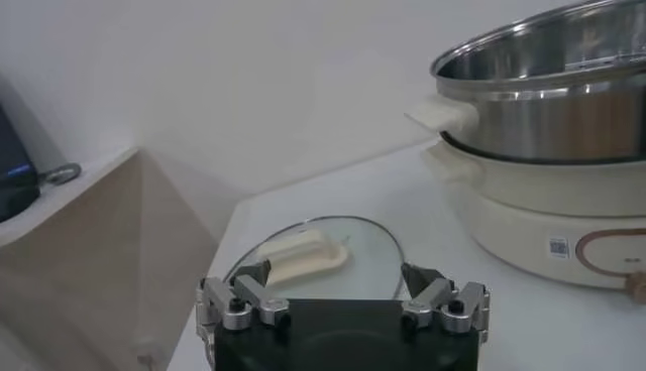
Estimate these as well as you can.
please estimate depth for the point at (349, 278)
A. 0.223 metres
B. 0.442 metres
B
Give me the depth of the point at (90, 48).
A. 0.639 metres
B. 0.301 metres
C. 0.142 metres
D. 1.359 metres
A
Along the viewing direction, how far away is the point at (207, 50)?
A. 0.088 metres
B. 0.171 metres
C. 0.641 metres
D. 0.331 metres
C
how far away is the point at (639, 249) from the camera in this shot
A. 0.043 metres
B. 0.148 metres
C. 0.080 metres
D. 0.273 metres
D
